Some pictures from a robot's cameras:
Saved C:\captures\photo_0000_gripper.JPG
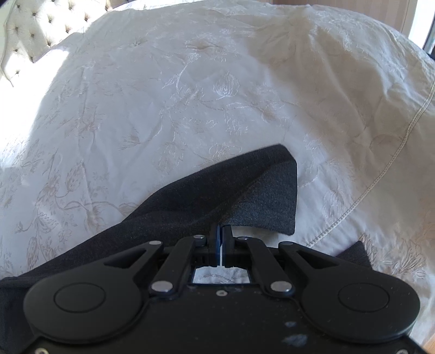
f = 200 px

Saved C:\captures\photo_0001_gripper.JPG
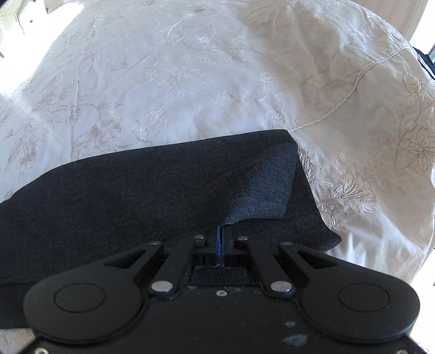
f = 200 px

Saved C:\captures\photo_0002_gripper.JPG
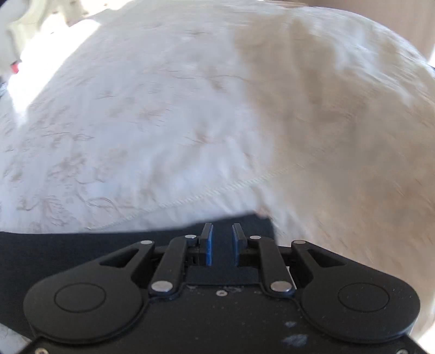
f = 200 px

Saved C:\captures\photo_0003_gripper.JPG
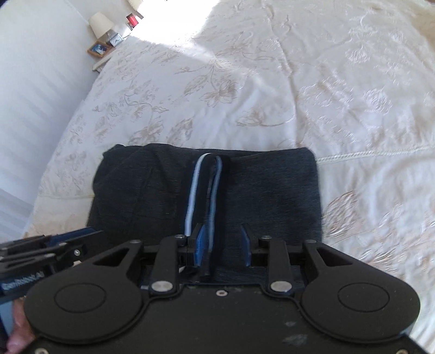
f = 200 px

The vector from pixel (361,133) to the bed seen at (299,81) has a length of 13.5 centimeters.
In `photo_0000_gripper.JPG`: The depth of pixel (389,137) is 22.9 centimeters.
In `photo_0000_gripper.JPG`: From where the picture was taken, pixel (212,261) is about 9.9 centimeters away.
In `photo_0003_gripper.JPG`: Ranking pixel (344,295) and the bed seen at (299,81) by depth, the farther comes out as the bed seen at (299,81).
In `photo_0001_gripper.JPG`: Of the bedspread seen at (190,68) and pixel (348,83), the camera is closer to pixel (348,83).
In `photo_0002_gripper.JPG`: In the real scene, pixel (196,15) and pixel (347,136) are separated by 64.9 centimeters, point to point.
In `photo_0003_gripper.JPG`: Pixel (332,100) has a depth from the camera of 25.0 centimeters.
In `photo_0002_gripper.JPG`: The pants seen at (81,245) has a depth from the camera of 18.9 centimeters.
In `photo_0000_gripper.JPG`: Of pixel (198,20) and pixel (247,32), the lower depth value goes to pixel (247,32).
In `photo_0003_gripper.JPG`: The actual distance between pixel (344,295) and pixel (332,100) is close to 28.3 centimeters.
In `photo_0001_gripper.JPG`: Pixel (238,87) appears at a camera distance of 31.0 centimeters.
